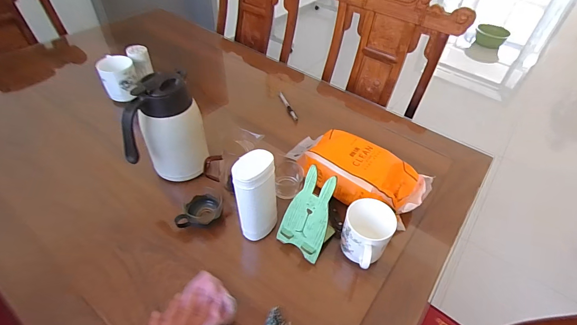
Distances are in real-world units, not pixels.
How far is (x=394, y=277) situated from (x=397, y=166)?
0.237 m

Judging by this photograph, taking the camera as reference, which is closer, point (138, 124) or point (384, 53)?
point (138, 124)

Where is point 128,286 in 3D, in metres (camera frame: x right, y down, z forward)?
(-0.280, 0.218, 0.571)

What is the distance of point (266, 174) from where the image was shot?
0.560 meters

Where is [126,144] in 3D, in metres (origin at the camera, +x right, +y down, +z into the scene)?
(-0.305, -0.033, 0.615)

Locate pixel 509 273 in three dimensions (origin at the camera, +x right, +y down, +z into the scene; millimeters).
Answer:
(1095, 546, 1532)

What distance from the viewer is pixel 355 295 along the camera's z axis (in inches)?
24.80

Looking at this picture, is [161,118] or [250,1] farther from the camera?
[250,1]

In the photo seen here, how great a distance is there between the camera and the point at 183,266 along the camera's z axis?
616mm

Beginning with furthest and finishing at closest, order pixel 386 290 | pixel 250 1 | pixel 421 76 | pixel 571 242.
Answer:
pixel 571 242 → pixel 250 1 → pixel 421 76 → pixel 386 290

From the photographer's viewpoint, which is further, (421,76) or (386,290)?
(421,76)

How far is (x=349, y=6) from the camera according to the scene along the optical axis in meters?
1.158

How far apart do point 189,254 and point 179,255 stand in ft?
0.062

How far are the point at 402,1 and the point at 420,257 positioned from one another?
841 millimetres

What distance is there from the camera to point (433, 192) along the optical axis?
0.768m

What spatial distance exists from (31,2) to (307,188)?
1.364 metres

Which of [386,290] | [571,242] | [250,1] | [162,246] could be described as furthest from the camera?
[571,242]

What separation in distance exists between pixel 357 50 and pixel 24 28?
1.274 m

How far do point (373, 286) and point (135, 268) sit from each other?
46.3 centimetres

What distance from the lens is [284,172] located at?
29.46 inches

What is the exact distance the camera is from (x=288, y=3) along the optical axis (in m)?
1.326

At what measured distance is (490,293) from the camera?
1.408 m

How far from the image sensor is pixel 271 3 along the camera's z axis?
1.369 meters
